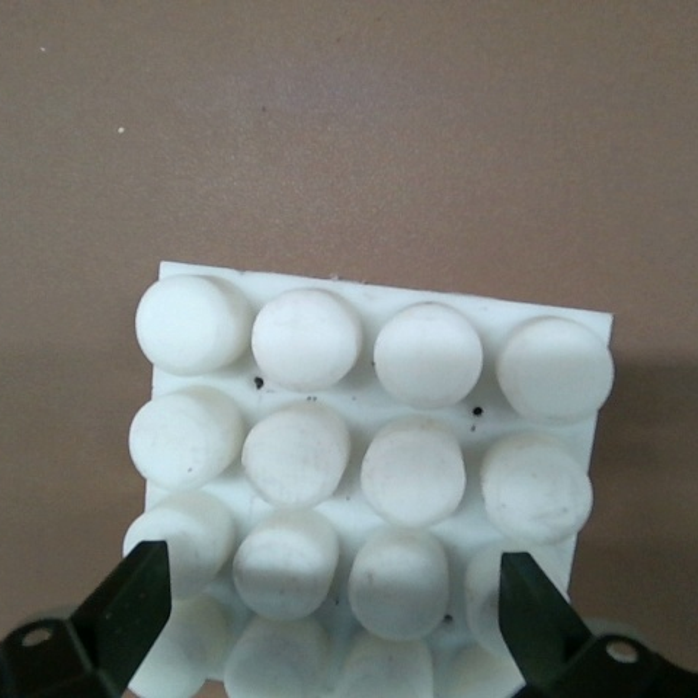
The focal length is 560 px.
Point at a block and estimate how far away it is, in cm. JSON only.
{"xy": [346, 444], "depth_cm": 14.9}
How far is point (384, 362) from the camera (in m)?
0.140
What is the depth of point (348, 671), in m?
0.148
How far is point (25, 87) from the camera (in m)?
0.167
